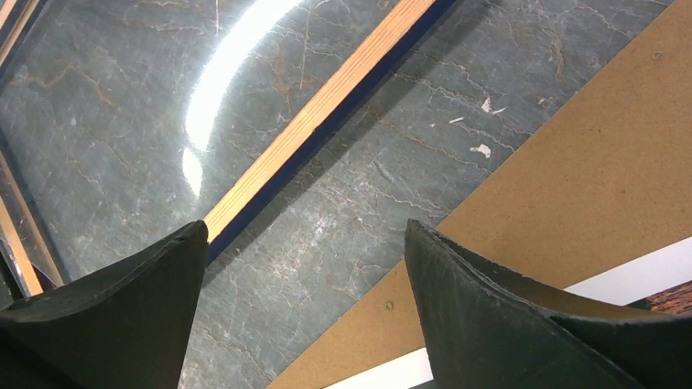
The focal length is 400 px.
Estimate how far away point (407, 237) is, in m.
0.145
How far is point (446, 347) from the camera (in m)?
0.105
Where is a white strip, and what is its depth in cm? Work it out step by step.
Position in the image: (661, 270)
Opposite edges: (630, 261), (644, 296)
Span in the image = sqrt((644 - 630)^2 + (296 - 261)^2) = 38 px
True span ≈ 1.6 cm
Distance = focal length * true span / span in the image = 400 * 1.6 / 38 = 16.8 cm
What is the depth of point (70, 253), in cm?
33.9
